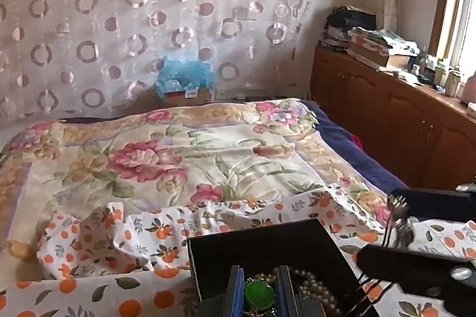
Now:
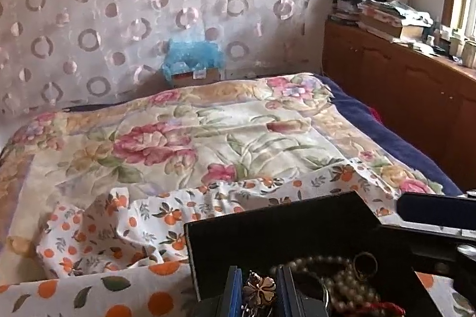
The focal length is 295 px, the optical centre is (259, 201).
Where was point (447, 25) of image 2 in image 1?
[434, 54]
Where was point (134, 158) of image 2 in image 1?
[128, 174]
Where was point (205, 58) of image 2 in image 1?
[197, 77]
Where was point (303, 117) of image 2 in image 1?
[287, 142]
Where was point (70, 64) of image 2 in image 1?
[67, 74]
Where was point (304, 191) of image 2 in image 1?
[285, 214]
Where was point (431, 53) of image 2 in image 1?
[415, 83]
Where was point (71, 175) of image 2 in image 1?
[67, 185]
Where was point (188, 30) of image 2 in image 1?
[183, 49]
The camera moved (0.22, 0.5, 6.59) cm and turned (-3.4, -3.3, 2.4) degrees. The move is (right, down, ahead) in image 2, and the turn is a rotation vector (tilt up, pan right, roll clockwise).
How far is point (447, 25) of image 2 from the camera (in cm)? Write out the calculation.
Same point in image 1: (434, 54)
Lens distortion: too large to triangulate
Estimated depth ≈ 129.7 cm
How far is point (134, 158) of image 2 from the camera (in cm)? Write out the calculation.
Same point in image 1: (128, 174)
Lens distortion: too large to triangulate
Estimated depth ≈ 83.0 cm
